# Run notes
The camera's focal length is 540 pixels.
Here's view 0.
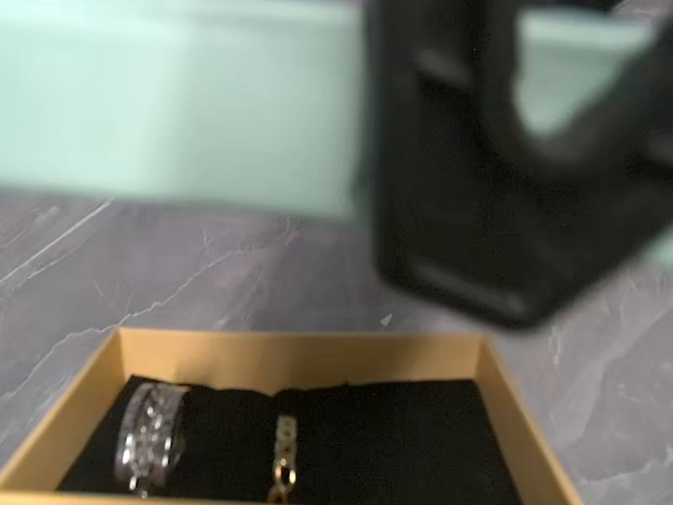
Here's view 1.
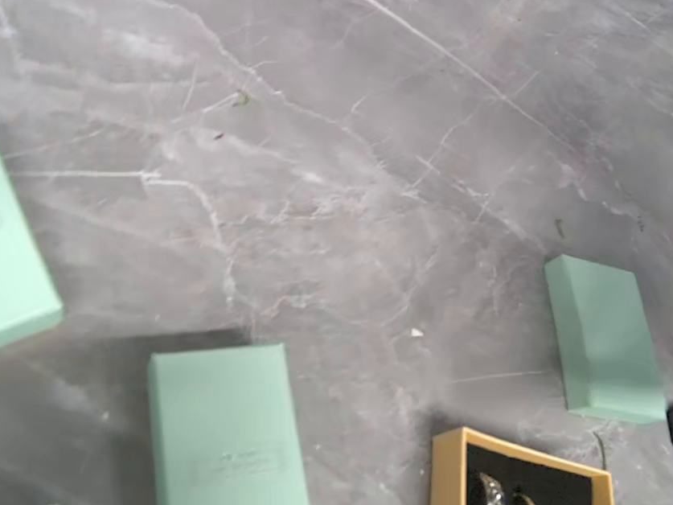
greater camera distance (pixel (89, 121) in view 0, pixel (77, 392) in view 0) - pixel (77, 392) in view 0
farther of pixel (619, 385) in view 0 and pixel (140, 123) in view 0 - pixel (619, 385) in view 0
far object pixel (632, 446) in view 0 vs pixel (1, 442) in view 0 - pixel (1, 442) in view 0
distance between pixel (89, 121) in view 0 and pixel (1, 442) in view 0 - 0.32m
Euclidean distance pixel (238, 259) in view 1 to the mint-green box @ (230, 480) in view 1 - 0.10m
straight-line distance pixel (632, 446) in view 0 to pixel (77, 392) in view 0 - 0.19m
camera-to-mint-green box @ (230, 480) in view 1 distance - 0.18m
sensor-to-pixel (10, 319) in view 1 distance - 0.17m
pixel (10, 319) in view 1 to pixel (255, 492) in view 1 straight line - 0.10m
